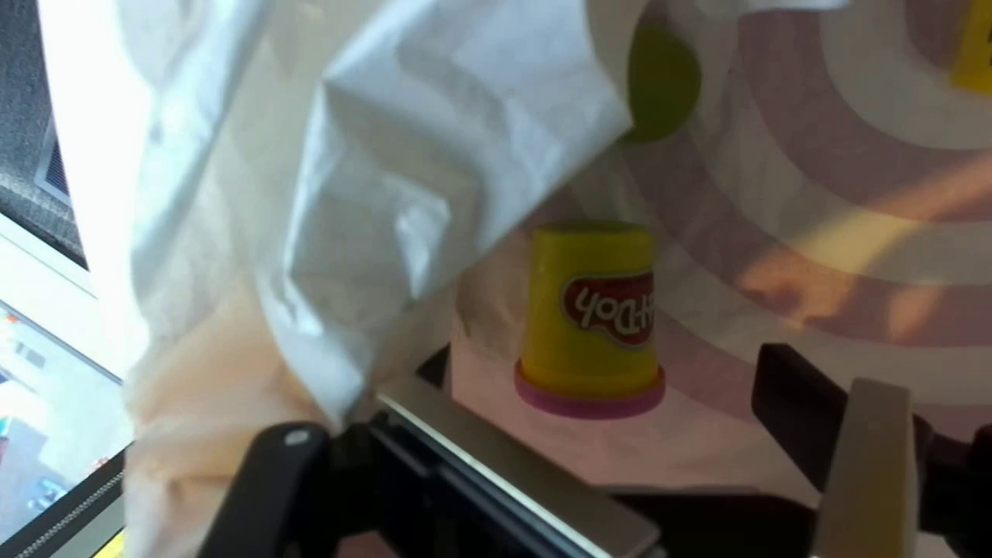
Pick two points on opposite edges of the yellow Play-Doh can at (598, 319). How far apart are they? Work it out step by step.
True size: about 3.9 cm
Endpoints: (527, 319), (653, 319)
Apparent size = 653 - 527 = 126 px
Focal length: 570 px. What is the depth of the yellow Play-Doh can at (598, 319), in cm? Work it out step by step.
Depth = focal length * true size / apparent size = 570 * 3.9 / 126 = 17.6 cm
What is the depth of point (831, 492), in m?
0.083
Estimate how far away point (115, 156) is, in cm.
22.4
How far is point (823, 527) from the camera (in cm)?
7.4
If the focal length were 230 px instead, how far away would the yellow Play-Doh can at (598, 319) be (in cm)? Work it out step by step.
Depth = focal length * true size / apparent size = 230 * 3.9 / 126 = 7.1 cm
